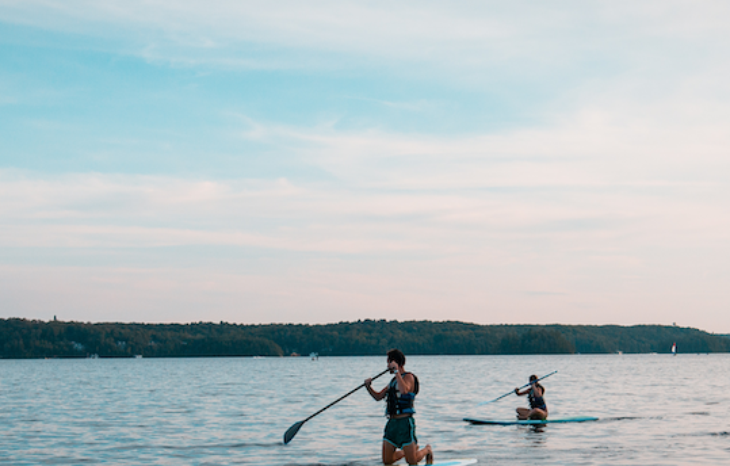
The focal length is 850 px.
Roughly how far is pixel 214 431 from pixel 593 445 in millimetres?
12296

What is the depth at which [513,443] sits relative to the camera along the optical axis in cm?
2275

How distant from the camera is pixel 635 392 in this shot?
5287cm

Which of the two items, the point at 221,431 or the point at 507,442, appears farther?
the point at 221,431

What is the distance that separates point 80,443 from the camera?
79.9 ft

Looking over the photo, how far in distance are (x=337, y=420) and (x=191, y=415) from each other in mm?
7169

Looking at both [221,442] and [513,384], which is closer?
[221,442]

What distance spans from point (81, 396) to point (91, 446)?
106 ft

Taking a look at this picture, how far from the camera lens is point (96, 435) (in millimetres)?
26801

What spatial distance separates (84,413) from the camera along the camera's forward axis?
122ft

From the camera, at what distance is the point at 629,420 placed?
2960cm

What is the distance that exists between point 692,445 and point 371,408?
19.6 metres

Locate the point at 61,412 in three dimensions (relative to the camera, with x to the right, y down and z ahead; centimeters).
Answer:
(-1320, 793, 3816)

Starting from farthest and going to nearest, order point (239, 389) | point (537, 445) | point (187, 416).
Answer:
point (239, 389)
point (187, 416)
point (537, 445)

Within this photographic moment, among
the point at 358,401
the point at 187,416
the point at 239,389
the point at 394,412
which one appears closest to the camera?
the point at 394,412

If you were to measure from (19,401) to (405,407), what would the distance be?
36427 mm

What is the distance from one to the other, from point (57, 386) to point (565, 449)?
5665 centimetres

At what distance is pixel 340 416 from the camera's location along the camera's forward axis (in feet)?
111

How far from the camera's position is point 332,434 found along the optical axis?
26181 millimetres

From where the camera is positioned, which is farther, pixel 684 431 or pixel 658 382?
pixel 658 382

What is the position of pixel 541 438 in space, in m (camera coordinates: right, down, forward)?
(5.13, 6.00, 24.07)

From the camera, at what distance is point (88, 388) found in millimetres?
66884

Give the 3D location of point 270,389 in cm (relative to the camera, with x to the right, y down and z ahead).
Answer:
(-673, 1128, 6114)
